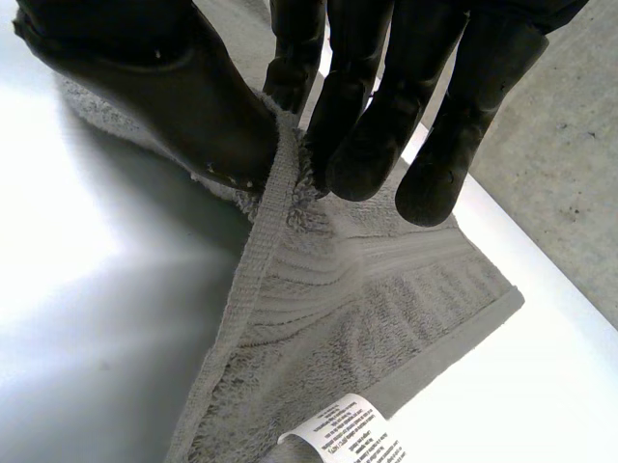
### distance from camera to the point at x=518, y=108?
0.63 m or so.

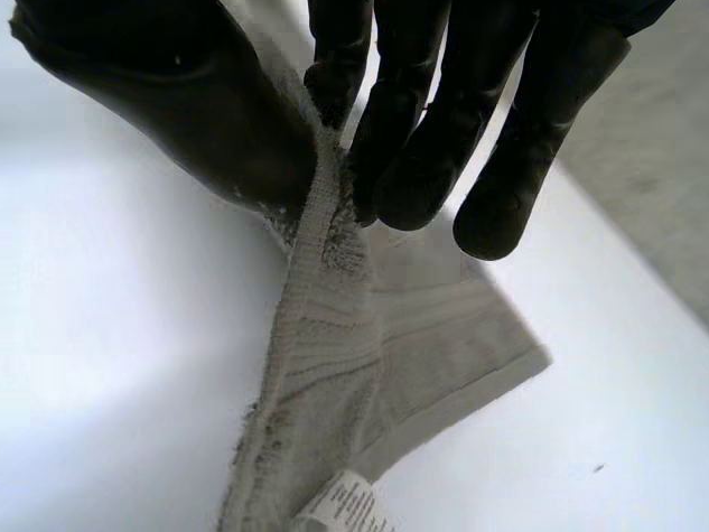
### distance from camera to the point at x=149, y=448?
0.22 m or so.

